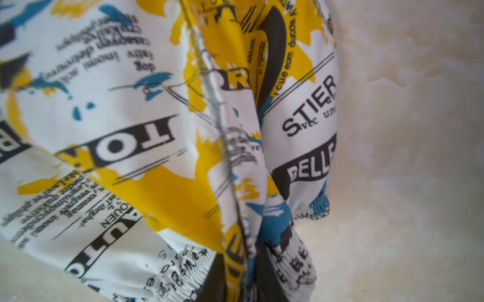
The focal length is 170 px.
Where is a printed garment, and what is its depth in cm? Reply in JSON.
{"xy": [157, 92], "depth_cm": 6.4}
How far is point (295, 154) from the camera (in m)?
0.098
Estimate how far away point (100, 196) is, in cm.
11.7
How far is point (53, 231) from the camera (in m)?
0.106
